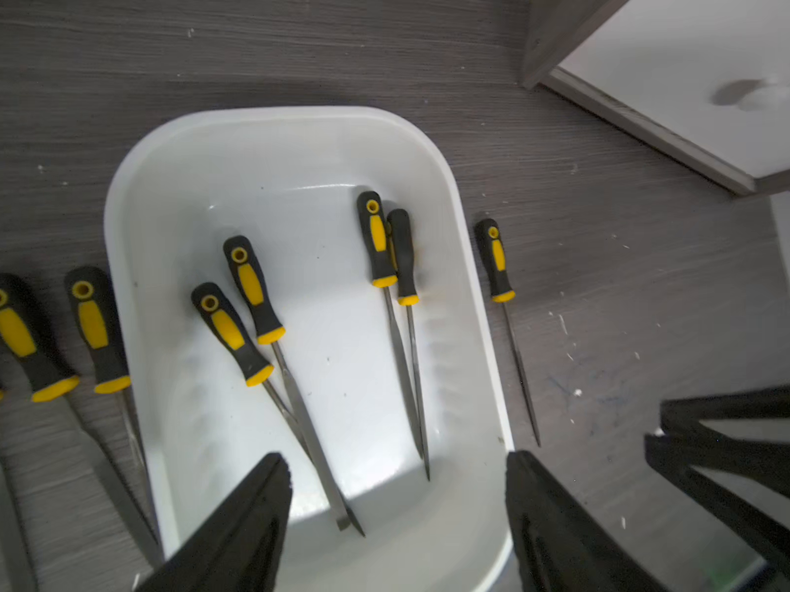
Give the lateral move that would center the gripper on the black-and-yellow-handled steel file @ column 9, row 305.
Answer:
181mm left
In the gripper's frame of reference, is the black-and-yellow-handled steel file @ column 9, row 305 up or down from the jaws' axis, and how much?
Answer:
10mm up
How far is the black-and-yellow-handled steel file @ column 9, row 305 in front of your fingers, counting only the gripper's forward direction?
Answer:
73mm
